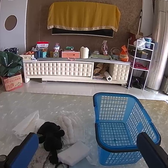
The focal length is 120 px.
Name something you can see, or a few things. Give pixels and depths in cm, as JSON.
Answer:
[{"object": "folded cloth", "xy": [26, 127], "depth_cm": 33.5}, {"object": "basket", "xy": [125, 127], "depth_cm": 42.1}, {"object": "plush toy", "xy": [51, 139], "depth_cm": 28.6}, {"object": "ribbed cushion", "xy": [71, 127], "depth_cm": 39.5}, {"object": "sponge block", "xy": [73, 153], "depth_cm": 29.2}]

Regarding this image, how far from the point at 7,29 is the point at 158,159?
7.514 feet

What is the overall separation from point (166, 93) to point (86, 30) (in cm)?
165.8

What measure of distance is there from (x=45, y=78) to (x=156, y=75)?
1.718 meters

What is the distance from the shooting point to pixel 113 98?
41.9 cm

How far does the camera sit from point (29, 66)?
1571 millimetres

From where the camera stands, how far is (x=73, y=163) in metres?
0.266

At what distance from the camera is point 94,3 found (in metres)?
1.461

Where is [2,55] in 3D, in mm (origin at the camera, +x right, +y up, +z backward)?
(-1172, 456, -1356)

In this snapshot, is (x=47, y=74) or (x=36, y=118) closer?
(x=36, y=118)

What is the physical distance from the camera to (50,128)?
0.326 m

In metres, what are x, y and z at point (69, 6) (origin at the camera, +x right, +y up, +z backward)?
(-0.226, 1.171, -1.479)

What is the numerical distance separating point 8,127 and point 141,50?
1.735 metres

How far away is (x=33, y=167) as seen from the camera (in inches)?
9.94

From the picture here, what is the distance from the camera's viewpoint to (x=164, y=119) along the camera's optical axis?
1.566ft

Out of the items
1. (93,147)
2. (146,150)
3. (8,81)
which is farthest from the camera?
(8,81)

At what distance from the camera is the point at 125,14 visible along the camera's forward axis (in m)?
1.555

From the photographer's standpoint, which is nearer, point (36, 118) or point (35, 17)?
point (36, 118)
